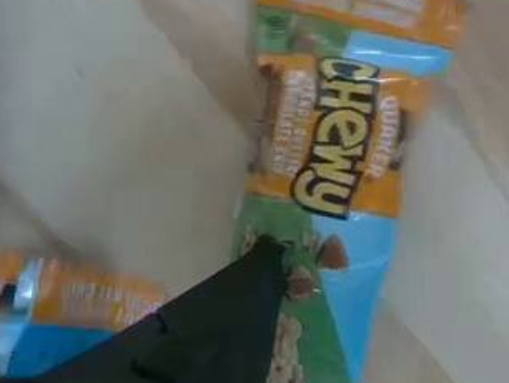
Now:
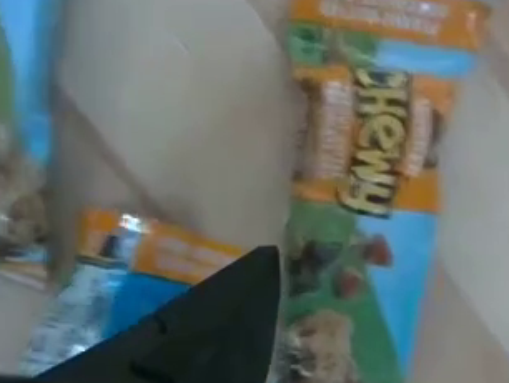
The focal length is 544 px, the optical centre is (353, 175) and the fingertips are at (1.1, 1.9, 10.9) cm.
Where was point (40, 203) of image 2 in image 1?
out of view
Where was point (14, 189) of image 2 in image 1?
out of view
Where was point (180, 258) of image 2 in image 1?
[88, 303]
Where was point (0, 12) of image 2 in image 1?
out of view
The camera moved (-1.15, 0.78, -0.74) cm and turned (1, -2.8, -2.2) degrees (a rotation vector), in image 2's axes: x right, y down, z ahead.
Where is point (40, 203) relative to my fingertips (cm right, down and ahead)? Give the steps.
Same point in image 1: out of view, so can't triangulate
Depth by eye: about 11.2 cm
Right of the camera = (x - centre x) * depth / focal length = (40 - 353) * 11.2 / 544 = -6.4 cm
Down from the camera = (y - centre y) * depth / focal length = (203 - 175) * 11.2 / 544 = 0.6 cm
From the fingertips = (right, down, depth) - fingertips = (-6.4, 0.6, 11.2) - (1.1, 1.9, 10.9) = (-7.5, -1.3, 0.3) cm
Between the fingers? no
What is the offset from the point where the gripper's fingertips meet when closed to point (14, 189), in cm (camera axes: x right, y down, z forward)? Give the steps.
Same point in image 1: out of view, so can't triangulate
Depth by eye: about 10.7 cm
Right of the camera = (x - centre x) * depth / focal length = (14 - 353) * 10.7 / 544 = -6.7 cm
Down from the camera = (y - centre y) * depth / focal length = (189 - 175) * 10.7 / 544 = 0.3 cm
From the fingertips = (right, down, depth) - fingertips = (-6.7, 0.3, 10.7) - (1.1, 1.9, 10.9) = (-7.8, -1.6, -0.2) cm
Between the fingers? no
